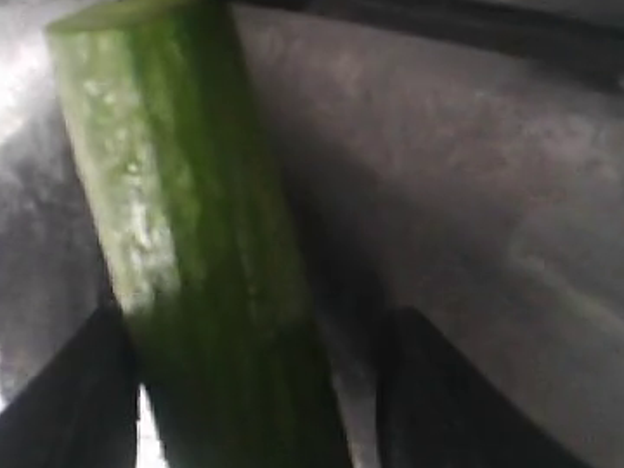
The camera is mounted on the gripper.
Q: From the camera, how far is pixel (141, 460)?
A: 11.9 cm
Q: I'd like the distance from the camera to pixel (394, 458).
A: 11.1 cm
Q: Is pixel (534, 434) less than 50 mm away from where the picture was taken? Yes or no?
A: no
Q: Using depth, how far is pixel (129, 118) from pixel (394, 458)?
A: 5.4 cm
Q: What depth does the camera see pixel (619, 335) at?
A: 12.9 cm
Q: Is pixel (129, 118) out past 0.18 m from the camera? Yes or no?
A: no
